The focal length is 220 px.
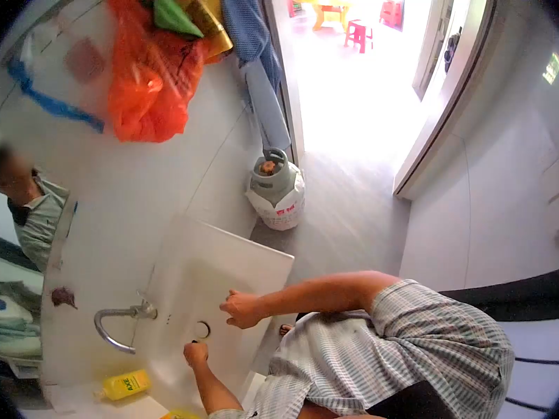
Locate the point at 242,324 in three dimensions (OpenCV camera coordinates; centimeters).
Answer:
(-8.9, 27.5, 45.5)

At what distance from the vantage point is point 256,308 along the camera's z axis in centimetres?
44.5

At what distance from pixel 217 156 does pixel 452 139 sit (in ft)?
3.74

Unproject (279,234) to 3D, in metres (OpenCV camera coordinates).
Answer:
(0.001, 0.191, 1.617)

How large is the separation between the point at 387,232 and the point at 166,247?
4.750ft

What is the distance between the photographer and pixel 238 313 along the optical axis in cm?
45.5

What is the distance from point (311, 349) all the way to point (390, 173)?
1.79 meters

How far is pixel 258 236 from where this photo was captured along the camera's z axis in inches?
61.00

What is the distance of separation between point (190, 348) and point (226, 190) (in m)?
0.69

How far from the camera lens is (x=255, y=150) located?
114.7 cm

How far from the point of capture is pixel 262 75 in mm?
783

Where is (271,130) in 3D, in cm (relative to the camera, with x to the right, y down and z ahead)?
(-4.2, -40.8, 106.0)

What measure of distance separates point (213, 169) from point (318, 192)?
102.8 cm

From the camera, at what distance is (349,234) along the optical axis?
1.51m

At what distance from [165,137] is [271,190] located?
646 mm

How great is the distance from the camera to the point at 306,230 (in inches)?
65.15

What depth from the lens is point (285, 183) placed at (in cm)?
106.2

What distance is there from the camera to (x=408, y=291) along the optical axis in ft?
0.85
